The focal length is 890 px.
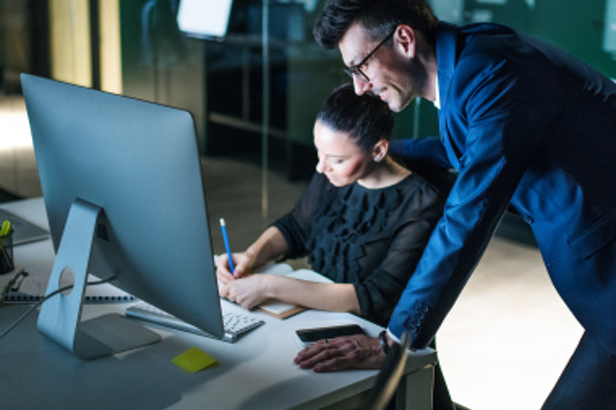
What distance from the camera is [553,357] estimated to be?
10.8 ft

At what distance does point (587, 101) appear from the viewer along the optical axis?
1807mm

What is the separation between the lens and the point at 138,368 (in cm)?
177

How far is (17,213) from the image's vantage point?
2761mm

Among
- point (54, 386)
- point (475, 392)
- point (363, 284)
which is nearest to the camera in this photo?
point (54, 386)

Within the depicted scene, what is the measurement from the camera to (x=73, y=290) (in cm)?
182

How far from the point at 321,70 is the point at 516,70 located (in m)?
3.79

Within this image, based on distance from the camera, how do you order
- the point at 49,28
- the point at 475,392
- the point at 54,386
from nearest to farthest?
the point at 54,386 < the point at 475,392 < the point at 49,28

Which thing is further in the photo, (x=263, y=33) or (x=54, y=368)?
(x=263, y=33)

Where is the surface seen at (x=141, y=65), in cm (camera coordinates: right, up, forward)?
(-104, 87, 552)

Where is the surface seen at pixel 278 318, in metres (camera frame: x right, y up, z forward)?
(-0.07, -0.26, 2.02)

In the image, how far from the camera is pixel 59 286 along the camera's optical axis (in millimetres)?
1859

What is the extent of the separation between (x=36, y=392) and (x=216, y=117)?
4375mm

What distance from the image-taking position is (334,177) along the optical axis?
7.77 feet

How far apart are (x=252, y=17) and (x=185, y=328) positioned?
13.2ft

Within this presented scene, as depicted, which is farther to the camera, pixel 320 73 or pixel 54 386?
pixel 320 73

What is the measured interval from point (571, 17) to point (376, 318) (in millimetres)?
1793

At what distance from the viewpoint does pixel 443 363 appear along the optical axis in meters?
3.42

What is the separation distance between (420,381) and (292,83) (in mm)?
4108

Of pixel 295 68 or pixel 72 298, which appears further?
pixel 295 68

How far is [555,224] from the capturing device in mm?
1862

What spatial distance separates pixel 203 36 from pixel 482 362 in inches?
123

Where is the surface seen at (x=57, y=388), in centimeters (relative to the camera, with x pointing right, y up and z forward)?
(-47, -34, 169)
